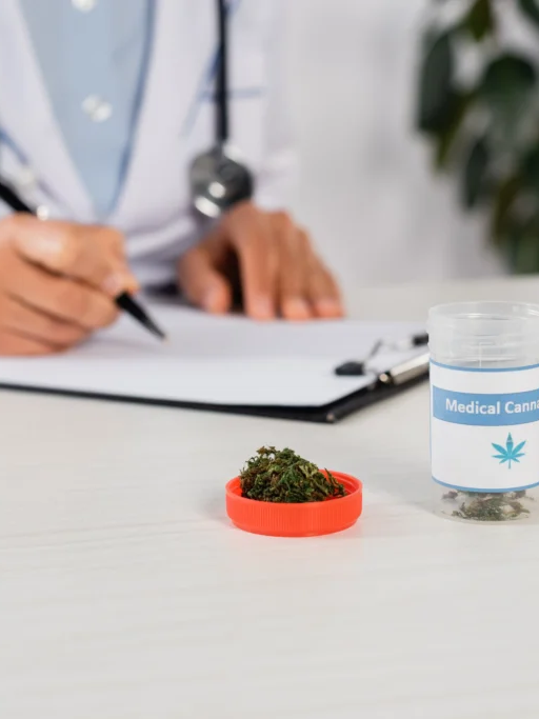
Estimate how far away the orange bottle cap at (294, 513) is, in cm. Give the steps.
Opposite edges: (226, 510), (362, 501)
Real span ≈ 5.3 cm
Span in pixels = √((362 − 226)² + (510 − 501)²) = 136 px
Focal length ≈ 2540 px
Distance from the camera = focal length × real span / span in pixels = 2540 × 5.3 / 136 = 99.0 cm
